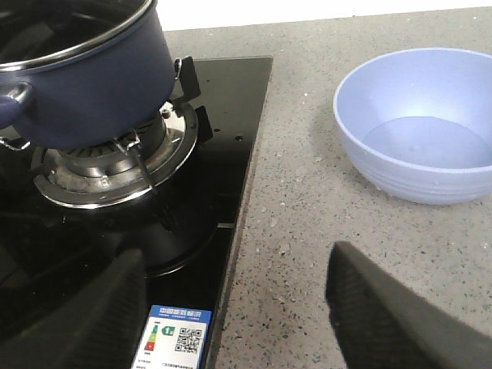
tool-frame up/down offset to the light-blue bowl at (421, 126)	25 mm down.
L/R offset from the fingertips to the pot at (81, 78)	111 mm left.
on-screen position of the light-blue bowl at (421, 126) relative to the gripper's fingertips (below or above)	Above.
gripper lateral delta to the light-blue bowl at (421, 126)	175 mm right.
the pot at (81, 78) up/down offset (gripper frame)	29 mm up.
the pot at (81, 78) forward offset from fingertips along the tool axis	196 mm.
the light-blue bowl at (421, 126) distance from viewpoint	373 mm.
